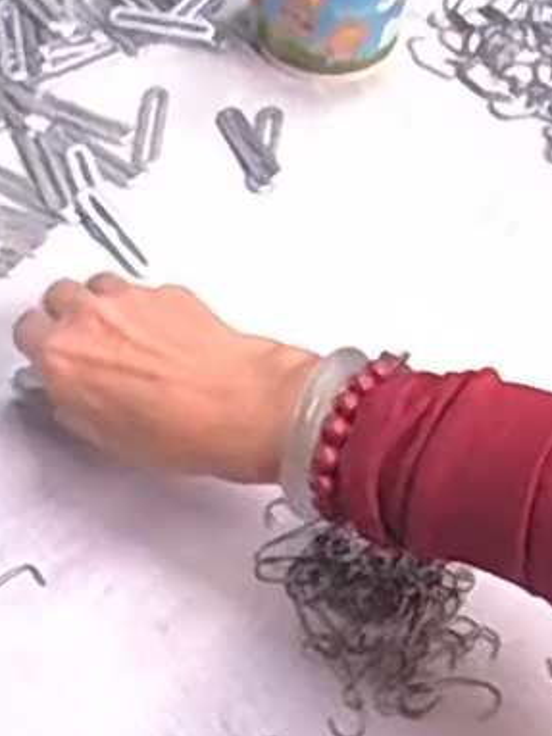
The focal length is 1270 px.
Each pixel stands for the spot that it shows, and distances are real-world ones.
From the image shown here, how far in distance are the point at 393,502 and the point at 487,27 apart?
0.39m

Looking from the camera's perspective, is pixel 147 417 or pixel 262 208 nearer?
pixel 147 417

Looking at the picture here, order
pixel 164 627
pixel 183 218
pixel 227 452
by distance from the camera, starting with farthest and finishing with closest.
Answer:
pixel 183 218
pixel 164 627
pixel 227 452

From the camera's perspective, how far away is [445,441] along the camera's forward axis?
16.19 inches

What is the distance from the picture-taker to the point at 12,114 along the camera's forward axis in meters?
0.65

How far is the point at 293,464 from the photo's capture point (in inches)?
17.30

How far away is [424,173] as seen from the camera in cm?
65.2

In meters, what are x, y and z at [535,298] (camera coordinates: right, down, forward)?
(0.126, -0.034, 0.620)

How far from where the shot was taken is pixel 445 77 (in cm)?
69.6

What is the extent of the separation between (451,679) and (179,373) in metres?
0.16

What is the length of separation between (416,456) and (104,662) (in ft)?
0.52

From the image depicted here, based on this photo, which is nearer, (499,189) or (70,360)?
(70,360)

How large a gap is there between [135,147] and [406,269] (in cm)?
15.3

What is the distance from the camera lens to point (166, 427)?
45.9 cm

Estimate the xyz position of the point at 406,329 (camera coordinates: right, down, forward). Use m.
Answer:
(0.064, -0.019, 0.622)

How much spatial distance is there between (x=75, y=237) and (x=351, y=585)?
0.22 metres

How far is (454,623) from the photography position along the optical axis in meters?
0.51

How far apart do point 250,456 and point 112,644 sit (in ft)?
0.34

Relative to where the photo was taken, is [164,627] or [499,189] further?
[499,189]

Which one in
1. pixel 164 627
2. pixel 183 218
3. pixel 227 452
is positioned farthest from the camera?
pixel 183 218

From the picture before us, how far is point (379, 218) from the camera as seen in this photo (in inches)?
25.13

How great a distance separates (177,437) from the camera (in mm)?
457

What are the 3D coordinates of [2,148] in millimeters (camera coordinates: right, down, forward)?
(-137, -110, 640)
